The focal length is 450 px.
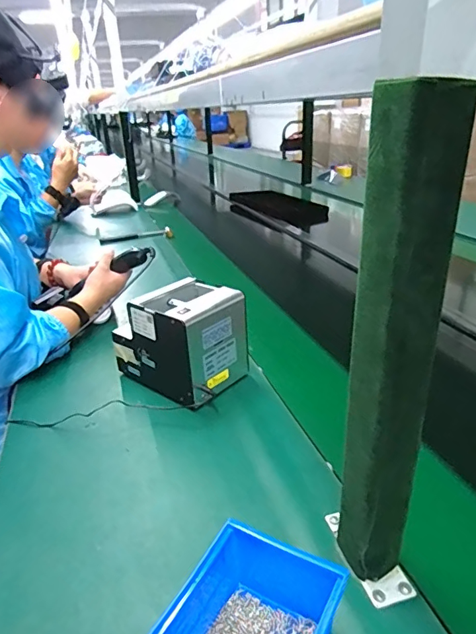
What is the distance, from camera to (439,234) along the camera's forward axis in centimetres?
28.2

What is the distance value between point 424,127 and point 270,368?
1499mm

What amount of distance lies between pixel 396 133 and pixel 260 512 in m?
0.393

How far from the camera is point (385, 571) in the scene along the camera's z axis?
0.408 m

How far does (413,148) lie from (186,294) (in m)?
0.486

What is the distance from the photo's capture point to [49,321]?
2.509 feet

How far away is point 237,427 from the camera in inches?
23.88

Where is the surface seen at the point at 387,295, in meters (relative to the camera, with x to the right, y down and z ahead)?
(0.097, -0.014, 0.296)

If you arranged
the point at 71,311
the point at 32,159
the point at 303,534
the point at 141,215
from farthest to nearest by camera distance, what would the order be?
the point at 32,159, the point at 141,215, the point at 71,311, the point at 303,534

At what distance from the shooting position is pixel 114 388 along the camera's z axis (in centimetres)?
71.4

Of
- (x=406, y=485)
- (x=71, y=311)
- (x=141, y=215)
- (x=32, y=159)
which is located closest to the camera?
(x=406, y=485)

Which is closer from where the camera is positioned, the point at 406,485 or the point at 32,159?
the point at 406,485

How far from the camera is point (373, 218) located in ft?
0.970

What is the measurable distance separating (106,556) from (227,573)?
0.134 metres

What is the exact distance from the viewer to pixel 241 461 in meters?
0.551

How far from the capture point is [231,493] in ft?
1.665

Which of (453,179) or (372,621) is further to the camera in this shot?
(372,621)

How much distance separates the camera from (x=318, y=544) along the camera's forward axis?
0.442m

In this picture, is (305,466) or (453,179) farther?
(305,466)

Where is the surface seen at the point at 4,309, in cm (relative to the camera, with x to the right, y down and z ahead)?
(-35.6, -1.1, 67.9)

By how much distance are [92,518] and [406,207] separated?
17.19 inches

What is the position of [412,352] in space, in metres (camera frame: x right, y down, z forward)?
(0.121, 0.025, 0.314)

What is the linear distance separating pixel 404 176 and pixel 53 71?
0.777 meters
